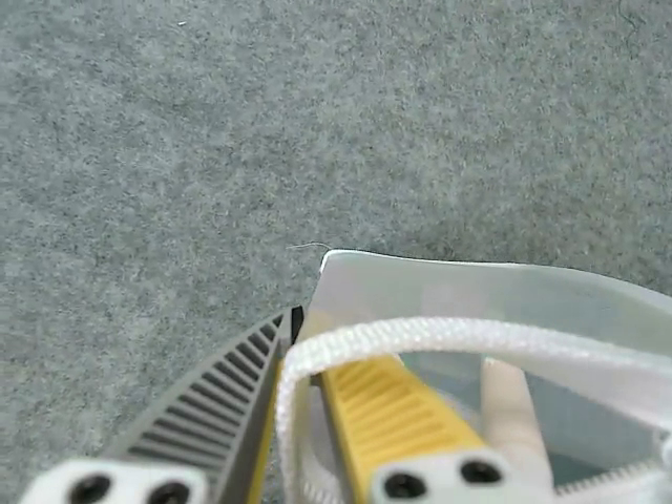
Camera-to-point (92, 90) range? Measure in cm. Around 23.6 cm.
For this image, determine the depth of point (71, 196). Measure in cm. Around 23.6 cm.
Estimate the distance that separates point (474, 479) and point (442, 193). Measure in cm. Around 20.6 cm.
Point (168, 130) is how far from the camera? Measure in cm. Around 24.2 cm.
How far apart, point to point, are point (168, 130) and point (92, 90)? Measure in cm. Around 4.0 cm.
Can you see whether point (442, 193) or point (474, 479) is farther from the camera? Point (442, 193).
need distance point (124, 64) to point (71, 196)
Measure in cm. Around 7.0 cm.
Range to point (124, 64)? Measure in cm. Around 23.8 cm.
